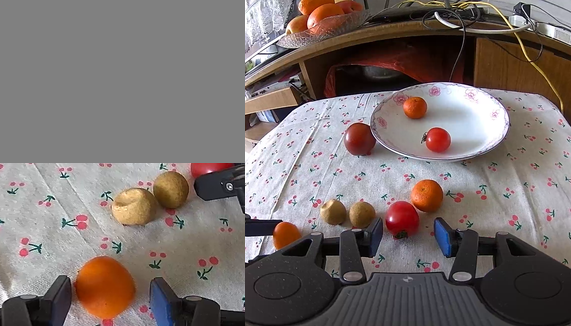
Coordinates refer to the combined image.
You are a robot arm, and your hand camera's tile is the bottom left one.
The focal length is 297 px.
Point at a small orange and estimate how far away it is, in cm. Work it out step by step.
Position in the image: (105, 286)
Endpoints: (85, 264), (123, 311)
Size in the image = sqrt((123 - 85)^2 + (311 - 264)^2) = 60 px
Physical size ≈ 3.2 cm
Depth = focal length * physical size / size in the image = 297 * 3.2 / 60 = 15.8 cm
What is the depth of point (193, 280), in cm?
17.7
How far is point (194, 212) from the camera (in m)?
0.208
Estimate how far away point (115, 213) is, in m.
0.192
